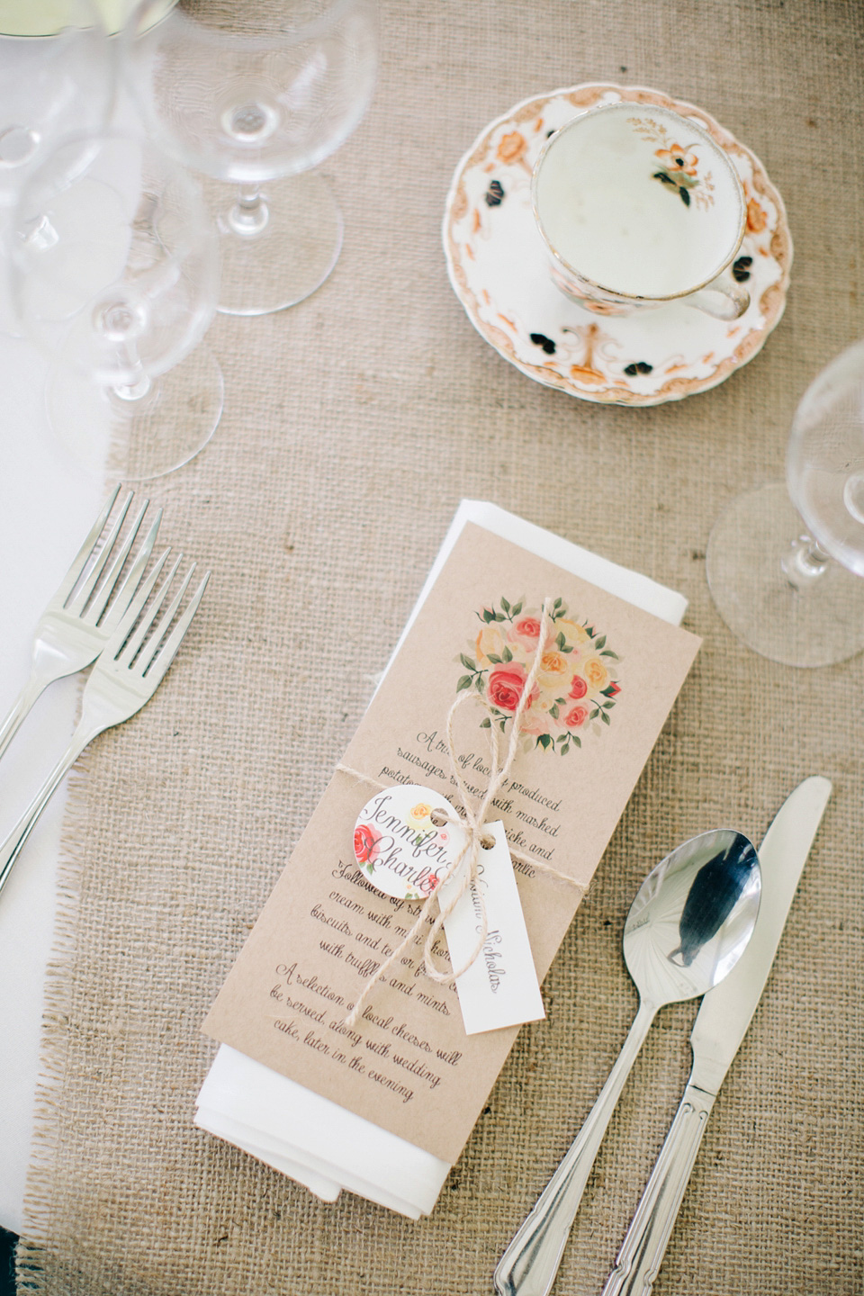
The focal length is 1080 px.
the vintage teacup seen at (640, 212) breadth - 3.4 inches
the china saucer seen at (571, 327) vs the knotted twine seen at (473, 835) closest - the knotted twine
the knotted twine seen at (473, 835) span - 6.4 inches
